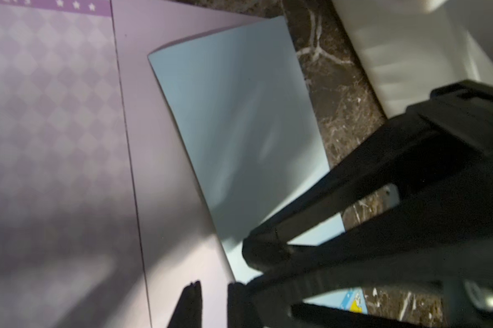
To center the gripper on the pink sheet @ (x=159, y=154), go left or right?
left
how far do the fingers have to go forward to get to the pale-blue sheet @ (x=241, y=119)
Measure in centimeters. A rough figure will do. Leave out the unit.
7
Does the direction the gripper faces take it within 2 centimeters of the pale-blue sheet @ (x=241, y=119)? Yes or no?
no
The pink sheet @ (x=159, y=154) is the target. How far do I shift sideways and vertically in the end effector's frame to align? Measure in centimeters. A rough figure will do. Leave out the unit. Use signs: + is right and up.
[-2, 3]
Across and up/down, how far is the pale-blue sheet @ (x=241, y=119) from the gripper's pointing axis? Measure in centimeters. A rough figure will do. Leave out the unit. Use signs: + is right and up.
[2, 3]
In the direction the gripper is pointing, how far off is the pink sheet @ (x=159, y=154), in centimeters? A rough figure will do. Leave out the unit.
4
